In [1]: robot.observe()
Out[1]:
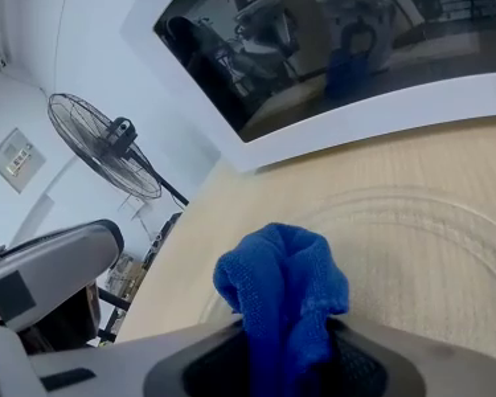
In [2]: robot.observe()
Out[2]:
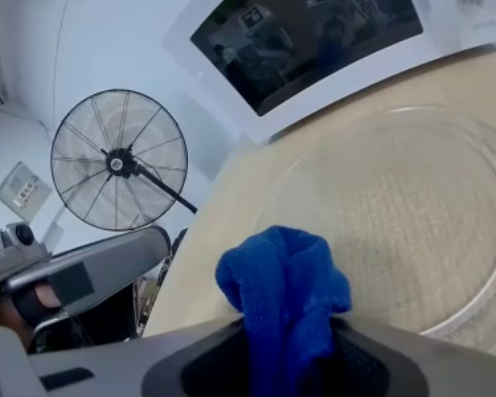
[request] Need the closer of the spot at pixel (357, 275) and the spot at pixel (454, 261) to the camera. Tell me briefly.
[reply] Looks like the spot at pixel (454, 261).
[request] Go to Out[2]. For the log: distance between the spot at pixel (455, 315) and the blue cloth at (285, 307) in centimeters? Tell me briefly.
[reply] Looks like 8.9 cm.
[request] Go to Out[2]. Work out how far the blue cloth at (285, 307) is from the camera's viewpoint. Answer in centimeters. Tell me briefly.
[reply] About 8.5 cm.
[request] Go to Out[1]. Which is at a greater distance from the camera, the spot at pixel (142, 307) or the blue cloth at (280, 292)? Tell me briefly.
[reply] Looks like the spot at pixel (142, 307).
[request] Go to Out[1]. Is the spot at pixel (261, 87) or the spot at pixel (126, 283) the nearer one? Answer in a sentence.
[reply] The nearer one is the spot at pixel (261, 87).
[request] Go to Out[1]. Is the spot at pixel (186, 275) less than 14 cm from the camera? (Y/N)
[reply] N
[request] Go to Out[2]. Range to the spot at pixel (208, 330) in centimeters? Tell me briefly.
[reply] Roughly 7.8 cm from the viewpoint.
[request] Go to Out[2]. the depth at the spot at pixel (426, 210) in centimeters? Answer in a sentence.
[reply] I'd estimate 10.0 cm.
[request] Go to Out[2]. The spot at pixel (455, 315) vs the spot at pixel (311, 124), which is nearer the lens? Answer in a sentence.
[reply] That's the spot at pixel (455, 315).
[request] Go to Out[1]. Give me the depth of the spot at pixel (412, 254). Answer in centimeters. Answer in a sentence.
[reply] I'd estimate 9.3 cm.
